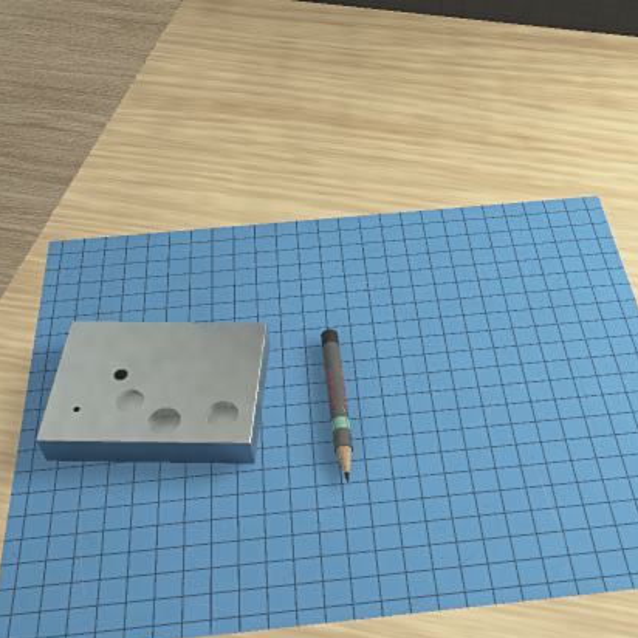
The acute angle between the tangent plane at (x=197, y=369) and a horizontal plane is 0°.
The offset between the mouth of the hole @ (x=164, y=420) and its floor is 8 millimeters.
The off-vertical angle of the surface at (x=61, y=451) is 0°.
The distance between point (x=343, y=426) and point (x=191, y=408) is 105 millimeters.
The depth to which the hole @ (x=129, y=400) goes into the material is 5 millimeters.
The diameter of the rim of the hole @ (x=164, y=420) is 22 millimeters.
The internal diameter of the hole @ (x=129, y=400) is 20 millimeters.
